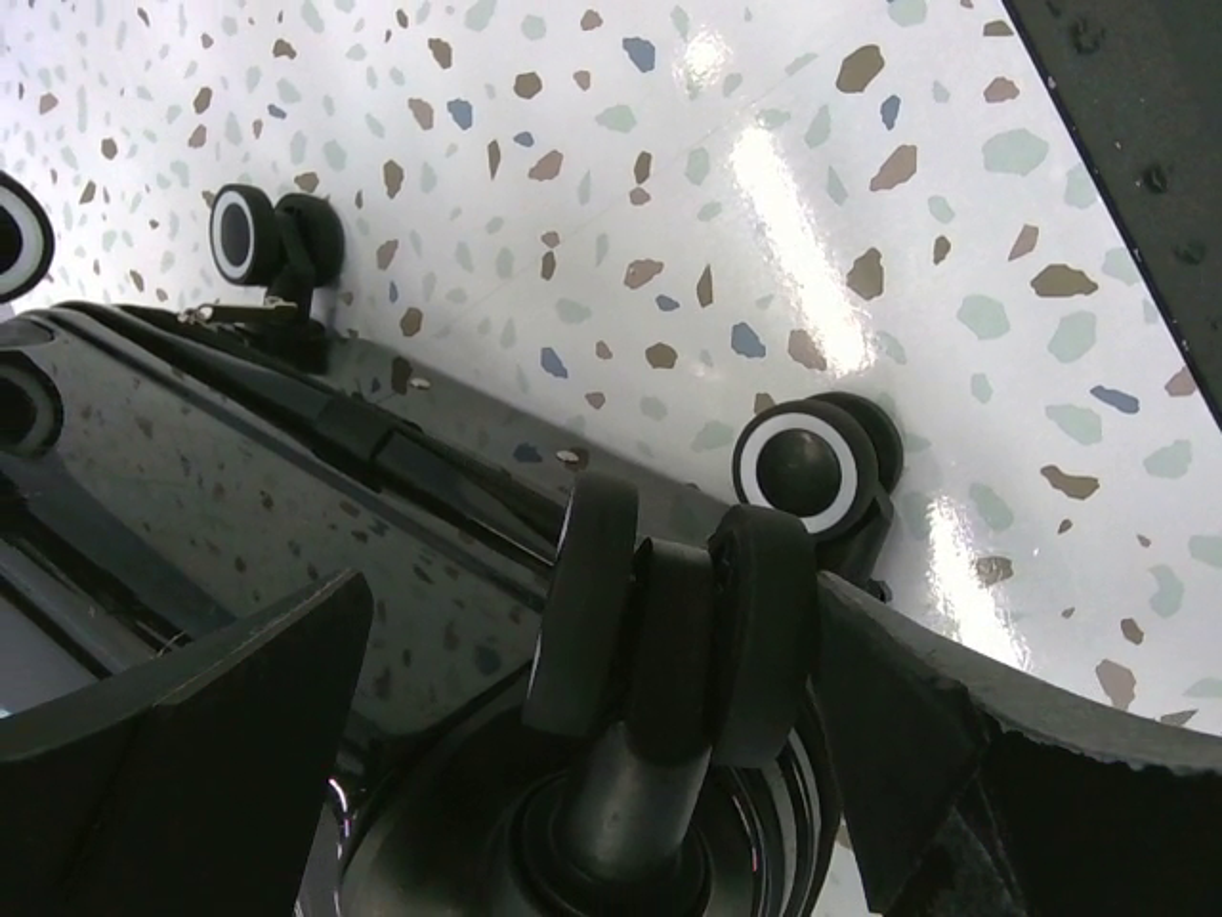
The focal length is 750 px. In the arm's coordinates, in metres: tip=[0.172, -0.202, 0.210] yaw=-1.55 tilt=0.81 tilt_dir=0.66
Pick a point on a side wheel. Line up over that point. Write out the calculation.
Side wheel: pixel (243, 234)
Spot straight below the gripper: (812, 456)
Error right in the picture ≈ -0.311 m
Error up in the picture ≈ 0.088 m
Picture right, in the arm's axes = (cos(yaw), sin(yaw)) = (cos(-1.55), sin(-1.55)) = (0.021, -1.000)
Picture up, in the arm's axes = (-sin(yaw), cos(yaw)) = (1.000, 0.021)
Move = error right × picture right + error up × picture up = -0.311 × (0.021, -1.000) + 0.088 × (1.000, 0.021) = (0.081, 0.313) m
New position = tip + move = (0.172, -0.202) + (0.081, 0.313) = (0.253, 0.111) m
Length of the move = √(0.081² + 0.313²) = 0.323 m
Lined up to begin with (within 0.02 m)? 0.323 ≥ 0.02, so no
